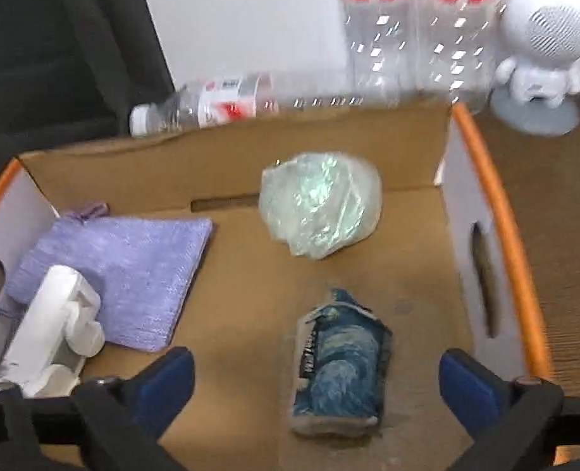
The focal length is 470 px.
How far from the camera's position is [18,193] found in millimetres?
321

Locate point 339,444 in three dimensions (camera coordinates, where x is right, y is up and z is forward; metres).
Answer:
(0.024, -0.104, 0.217)

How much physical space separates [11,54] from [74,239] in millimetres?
166

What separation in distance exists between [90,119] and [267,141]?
0.160 metres

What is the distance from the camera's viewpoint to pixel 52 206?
359 mm

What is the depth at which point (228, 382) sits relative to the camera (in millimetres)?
250

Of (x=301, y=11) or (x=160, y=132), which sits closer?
(x=160, y=132)

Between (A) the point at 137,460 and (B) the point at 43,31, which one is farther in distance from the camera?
(B) the point at 43,31

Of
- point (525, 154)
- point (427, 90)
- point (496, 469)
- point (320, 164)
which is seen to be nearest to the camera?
point (496, 469)

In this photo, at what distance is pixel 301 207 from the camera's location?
267mm

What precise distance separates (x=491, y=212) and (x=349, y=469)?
0.471 feet

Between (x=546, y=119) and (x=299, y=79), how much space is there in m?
0.213

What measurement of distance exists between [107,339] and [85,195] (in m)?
0.132

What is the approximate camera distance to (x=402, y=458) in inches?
8.12

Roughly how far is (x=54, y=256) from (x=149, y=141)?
0.109 meters

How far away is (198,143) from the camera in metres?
0.311

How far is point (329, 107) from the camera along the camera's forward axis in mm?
290

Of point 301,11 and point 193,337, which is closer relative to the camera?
point 193,337

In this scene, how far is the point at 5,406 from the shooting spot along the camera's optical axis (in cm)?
7.5

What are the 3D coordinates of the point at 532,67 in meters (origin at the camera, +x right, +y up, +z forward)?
(0.199, 0.141, 0.336)

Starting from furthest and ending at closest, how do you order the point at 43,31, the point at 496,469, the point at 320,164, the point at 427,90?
the point at 427,90 → the point at 43,31 → the point at 320,164 → the point at 496,469

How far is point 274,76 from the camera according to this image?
1.163 ft

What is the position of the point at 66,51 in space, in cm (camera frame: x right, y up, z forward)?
(-17.1, 14.0, 31.0)
